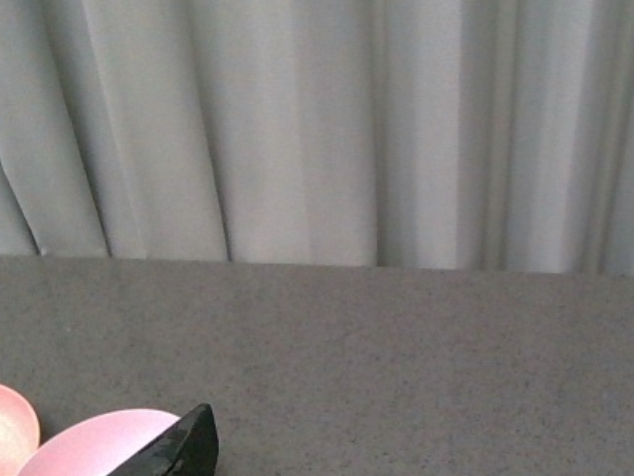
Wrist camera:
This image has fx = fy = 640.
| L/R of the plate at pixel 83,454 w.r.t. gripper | left |
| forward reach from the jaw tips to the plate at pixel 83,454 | 24.7 centimeters |
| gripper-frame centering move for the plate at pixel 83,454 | 24.1 centimeters to the left; 26.2 centimeters down |
